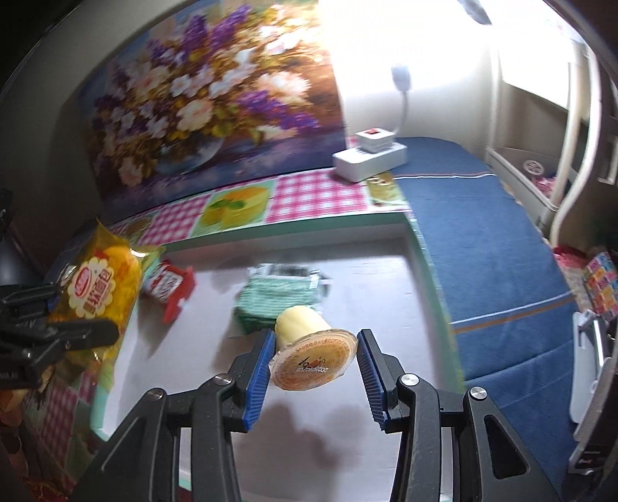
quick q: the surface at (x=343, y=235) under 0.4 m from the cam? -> Yes.
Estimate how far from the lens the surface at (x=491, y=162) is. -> It's roughly 34.0 cm from the lens.
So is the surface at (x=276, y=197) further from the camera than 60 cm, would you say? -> No.
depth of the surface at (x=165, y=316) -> About 18.5 cm from the camera.
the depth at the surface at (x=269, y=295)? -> Maybe 17.2 cm.
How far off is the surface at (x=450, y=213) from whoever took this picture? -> Around 23.7 cm.
